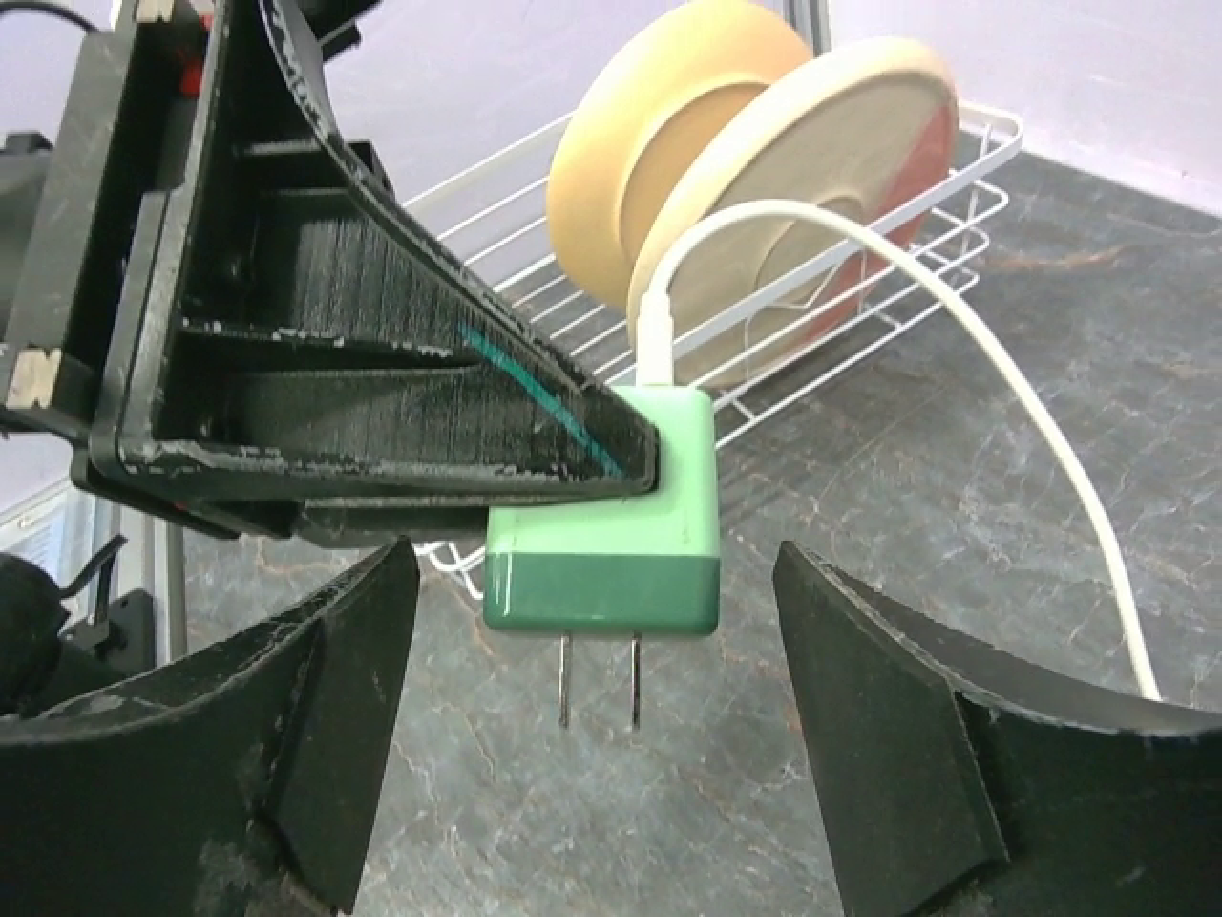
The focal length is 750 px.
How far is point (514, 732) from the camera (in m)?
0.38
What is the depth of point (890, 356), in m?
0.47
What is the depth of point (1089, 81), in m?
0.52
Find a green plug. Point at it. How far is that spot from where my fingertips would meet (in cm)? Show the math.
Where the fingertips would meet: at (598, 564), depth ≈ 14.9 cm
Green plug: at (600, 568), depth ≈ 12.8 cm
Ahead = object depth − fingertip depth = 12.8 − 14.9 = -2.1 cm
Right of the fingertips ≈ 0.1 cm
Down from the fingertips ≈ -0.2 cm
Straight-line distance = √(ahead² + right² + down²) = √((-2.1)² + 0.1² + (-0.2)²) = 2.1 cm
